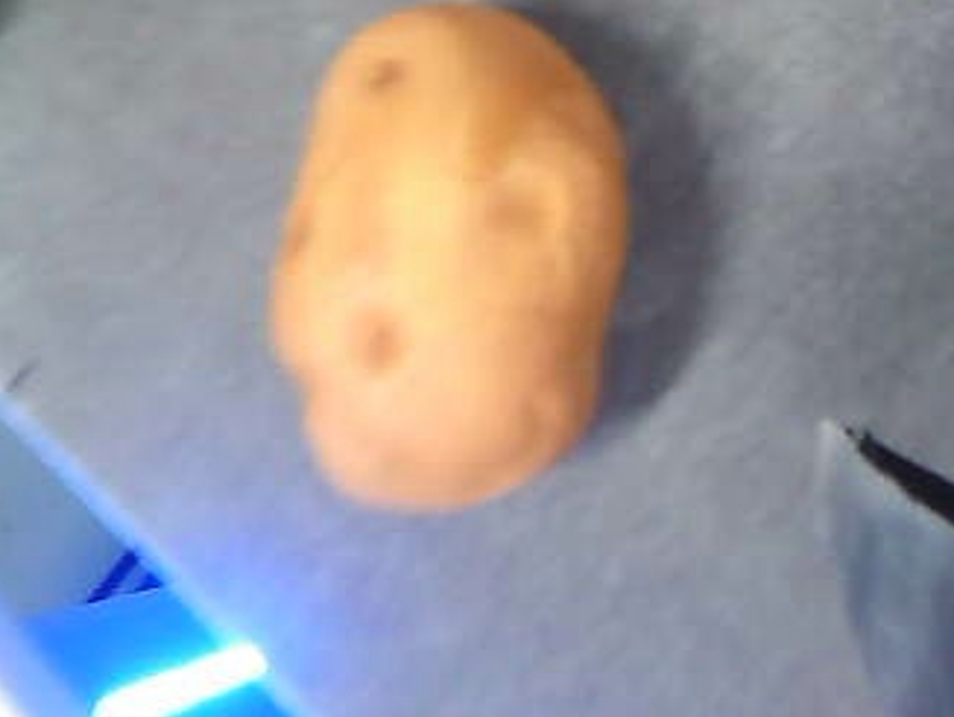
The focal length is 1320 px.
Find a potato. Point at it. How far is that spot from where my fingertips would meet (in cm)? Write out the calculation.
Where the fingertips would meet: pixel (392, 455), depth ≈ 13.4 cm
Potato: pixel (457, 220), depth ≈ 22.1 cm
Forward = object depth - fingertip depth = 22.1 - 13.4 = 8.7 cm
Right of the fingertips ≈ 1.1 cm
Down from the fingertips ≈ -2.3 cm
Distance = √(forward² + right² + down²) = √(8.7² + 1.1² + (-2.3)²) = 9.1 cm
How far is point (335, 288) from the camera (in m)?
0.230
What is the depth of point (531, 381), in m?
0.223
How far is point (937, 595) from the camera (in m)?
0.106
